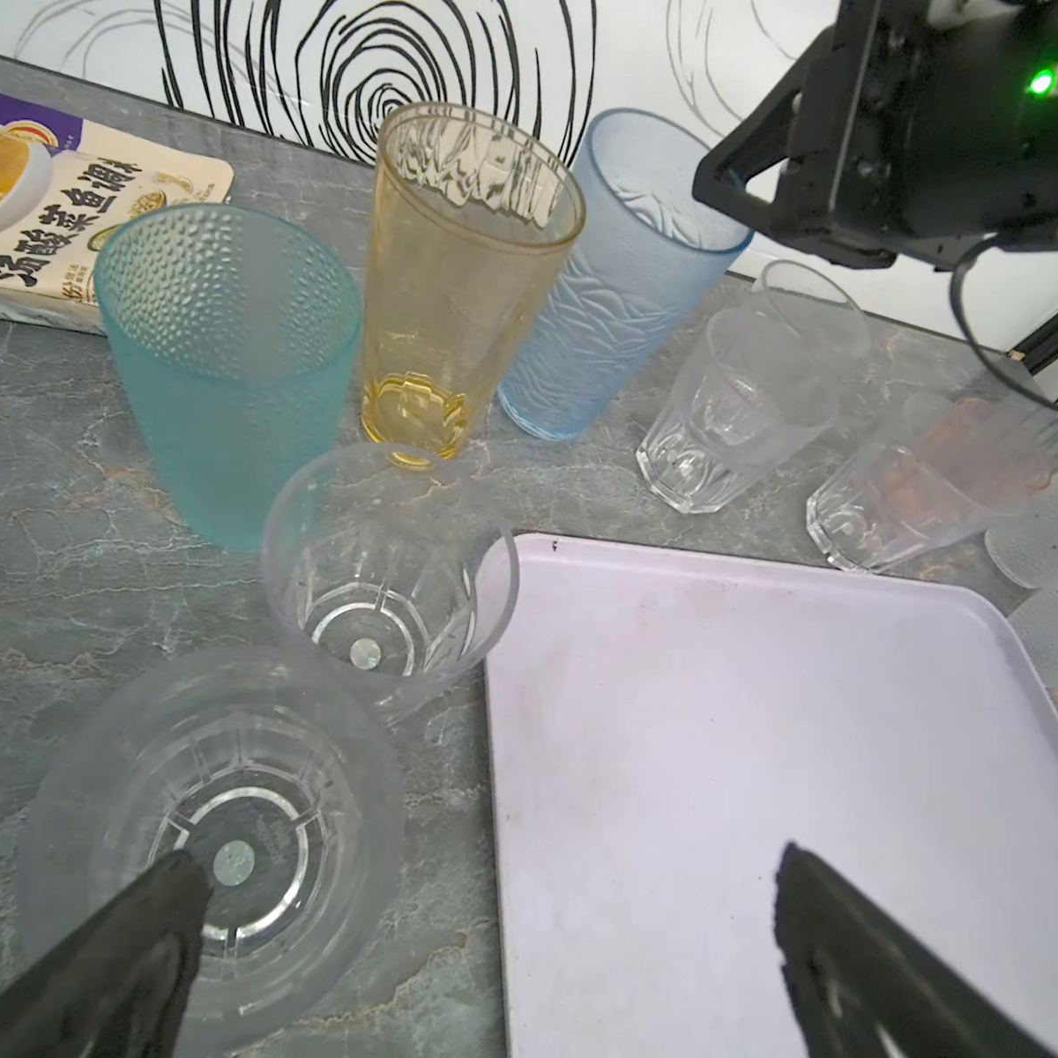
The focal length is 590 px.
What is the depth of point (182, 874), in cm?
8.7
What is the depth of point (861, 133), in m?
0.18
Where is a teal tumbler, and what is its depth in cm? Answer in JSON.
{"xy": [235, 435], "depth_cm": 19.5}
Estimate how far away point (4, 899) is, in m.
0.19
